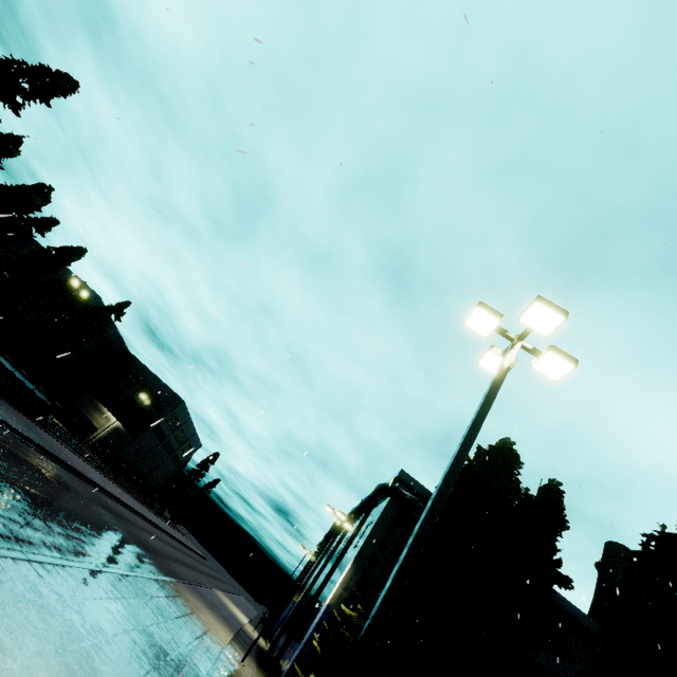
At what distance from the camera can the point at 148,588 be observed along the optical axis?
15.4 m

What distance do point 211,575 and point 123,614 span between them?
55.7 metres

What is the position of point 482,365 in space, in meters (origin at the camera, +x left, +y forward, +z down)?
(-3.74, 8.77, 0.70)

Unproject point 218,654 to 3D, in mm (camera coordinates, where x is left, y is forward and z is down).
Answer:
(5786, 16312, 15217)

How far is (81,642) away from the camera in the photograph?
727 centimetres

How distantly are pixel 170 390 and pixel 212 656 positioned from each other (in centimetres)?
5582

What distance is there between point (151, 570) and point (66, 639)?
1730cm

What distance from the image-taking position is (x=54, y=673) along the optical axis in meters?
5.80

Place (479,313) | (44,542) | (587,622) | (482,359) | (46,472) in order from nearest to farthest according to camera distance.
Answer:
1. (479,313)
2. (482,359)
3. (44,542)
4. (46,472)
5. (587,622)

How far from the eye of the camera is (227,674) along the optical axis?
15.6 meters

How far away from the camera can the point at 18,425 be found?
69.3 ft

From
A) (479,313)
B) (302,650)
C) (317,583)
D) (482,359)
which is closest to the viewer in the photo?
(479,313)

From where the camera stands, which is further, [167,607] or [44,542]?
[167,607]

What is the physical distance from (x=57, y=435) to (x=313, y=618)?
2827 centimetres

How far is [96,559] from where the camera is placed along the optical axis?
45.5ft

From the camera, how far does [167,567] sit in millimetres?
26734

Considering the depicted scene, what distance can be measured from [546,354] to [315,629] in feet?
78.2

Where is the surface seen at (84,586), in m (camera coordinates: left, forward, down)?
(7.30, 9.72, 7.12)

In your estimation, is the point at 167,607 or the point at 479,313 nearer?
the point at 479,313

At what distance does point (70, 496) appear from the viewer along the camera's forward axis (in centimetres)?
1889

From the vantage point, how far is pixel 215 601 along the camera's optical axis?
102 ft

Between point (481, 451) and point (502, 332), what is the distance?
11967 mm

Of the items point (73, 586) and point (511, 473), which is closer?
point (73, 586)
